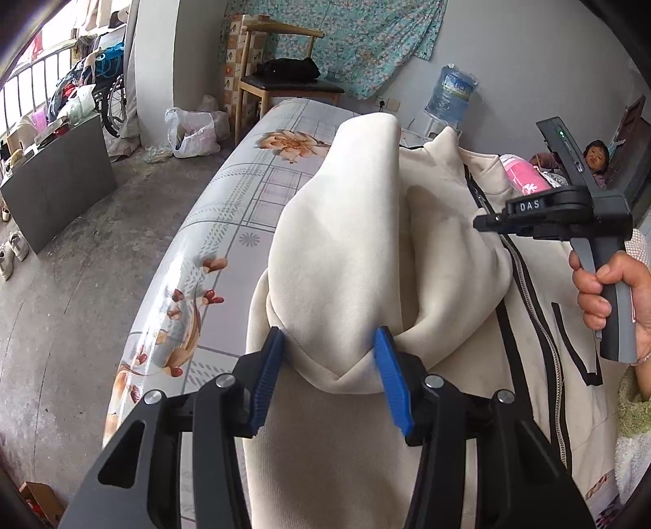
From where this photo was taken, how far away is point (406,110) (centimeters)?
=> 137.4cm
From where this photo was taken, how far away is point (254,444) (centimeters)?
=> 8.7cm
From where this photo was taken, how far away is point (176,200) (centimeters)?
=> 82.4cm
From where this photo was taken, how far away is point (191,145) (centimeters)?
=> 94.5cm
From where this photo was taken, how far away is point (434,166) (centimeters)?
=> 31.3cm
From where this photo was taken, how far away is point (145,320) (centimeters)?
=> 12.1cm
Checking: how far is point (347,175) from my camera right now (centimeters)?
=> 15.2cm
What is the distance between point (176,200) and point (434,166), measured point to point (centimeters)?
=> 90.7cm
